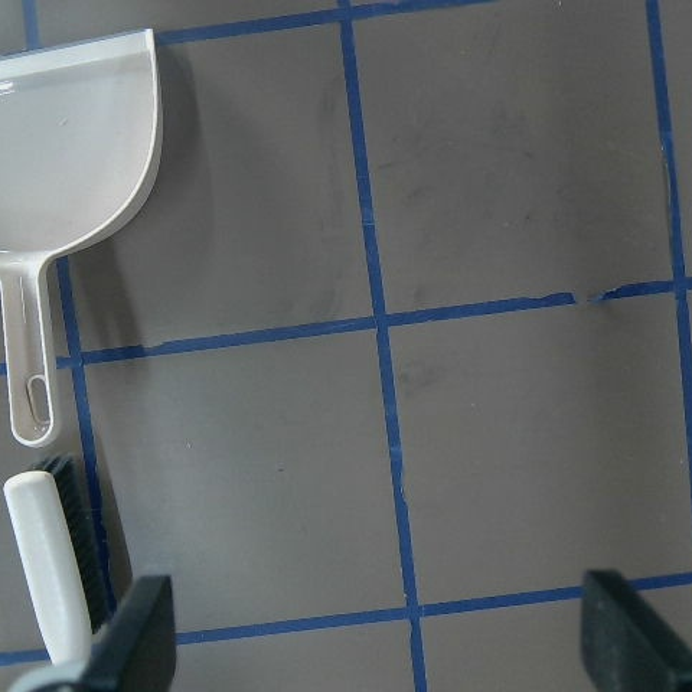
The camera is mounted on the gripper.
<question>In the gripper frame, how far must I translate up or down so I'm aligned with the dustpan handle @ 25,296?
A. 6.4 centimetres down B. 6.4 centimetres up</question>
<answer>B. 6.4 centimetres up</answer>
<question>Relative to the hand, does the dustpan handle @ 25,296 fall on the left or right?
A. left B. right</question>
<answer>A. left</answer>
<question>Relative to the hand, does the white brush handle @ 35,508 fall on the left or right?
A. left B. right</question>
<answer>A. left</answer>
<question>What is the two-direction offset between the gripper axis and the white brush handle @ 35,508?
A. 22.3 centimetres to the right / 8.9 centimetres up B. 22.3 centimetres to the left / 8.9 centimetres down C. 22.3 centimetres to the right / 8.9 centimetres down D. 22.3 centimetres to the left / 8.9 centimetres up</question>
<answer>B. 22.3 centimetres to the left / 8.9 centimetres down</answer>
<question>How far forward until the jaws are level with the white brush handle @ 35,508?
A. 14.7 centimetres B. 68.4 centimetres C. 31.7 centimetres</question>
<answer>C. 31.7 centimetres</answer>
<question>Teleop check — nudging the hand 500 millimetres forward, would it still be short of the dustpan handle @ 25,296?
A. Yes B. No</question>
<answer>B. No</answer>
